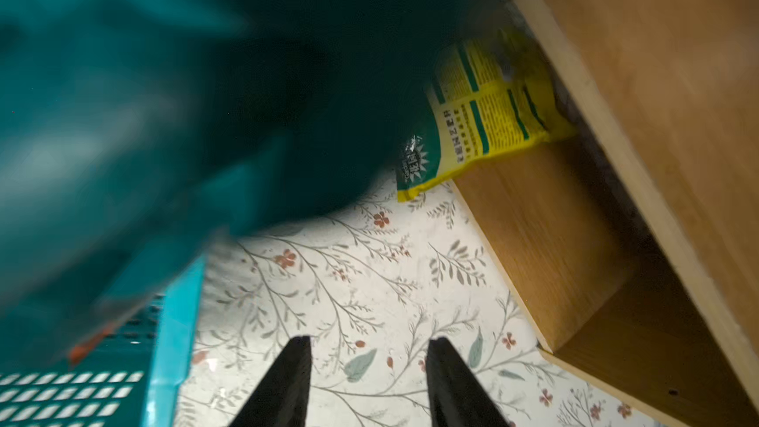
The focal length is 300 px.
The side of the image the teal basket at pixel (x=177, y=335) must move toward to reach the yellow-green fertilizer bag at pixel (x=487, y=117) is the right.
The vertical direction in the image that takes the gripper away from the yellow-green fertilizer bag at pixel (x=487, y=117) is down.
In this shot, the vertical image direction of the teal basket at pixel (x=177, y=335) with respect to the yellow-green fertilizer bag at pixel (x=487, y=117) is down.
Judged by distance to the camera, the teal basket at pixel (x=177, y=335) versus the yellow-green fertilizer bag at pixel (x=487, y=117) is closer.
